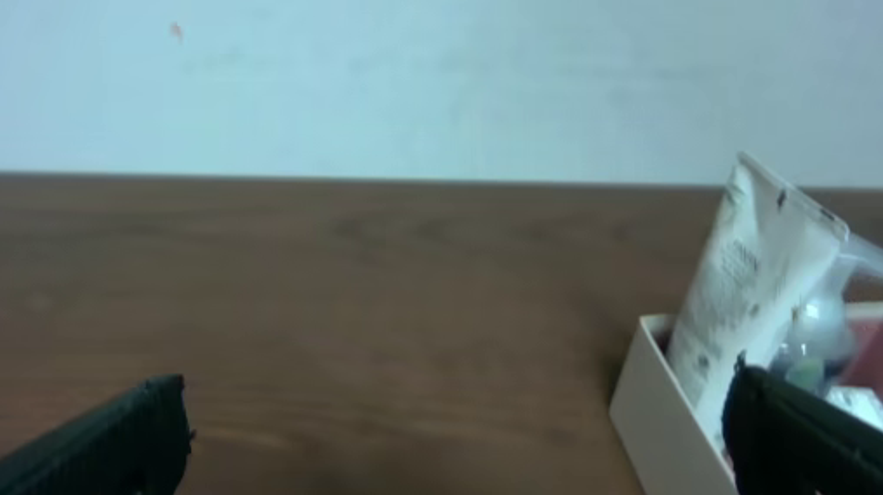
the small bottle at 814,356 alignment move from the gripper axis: 214 millimeters right / 152 millimeters down
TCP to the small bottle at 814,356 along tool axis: 182 millimeters
